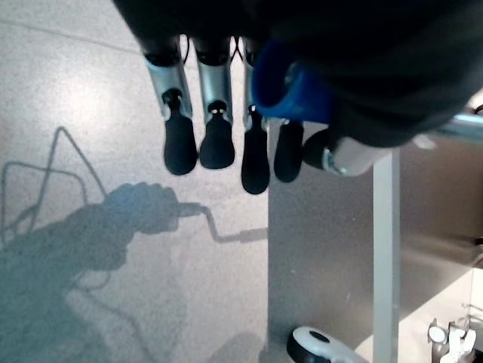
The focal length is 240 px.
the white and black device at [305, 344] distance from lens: 46.4 cm
